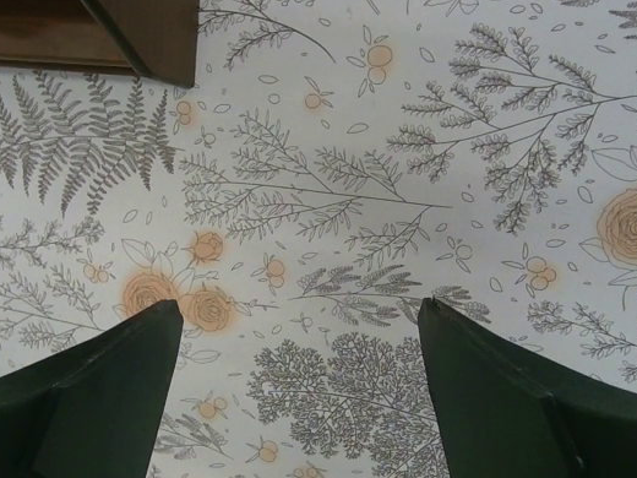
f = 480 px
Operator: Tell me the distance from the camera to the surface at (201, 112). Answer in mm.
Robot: It's 282 millimetres away.
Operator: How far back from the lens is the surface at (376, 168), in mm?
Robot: 265 millimetres from the camera.
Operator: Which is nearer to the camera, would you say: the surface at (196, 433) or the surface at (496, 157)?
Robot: The surface at (496, 157), by the look of it.
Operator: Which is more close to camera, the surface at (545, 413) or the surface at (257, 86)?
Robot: That would be the surface at (545, 413).
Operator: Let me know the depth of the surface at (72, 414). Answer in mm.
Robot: It's 80 millimetres away.
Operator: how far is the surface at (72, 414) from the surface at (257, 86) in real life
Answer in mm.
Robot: That's roughly 226 millimetres.
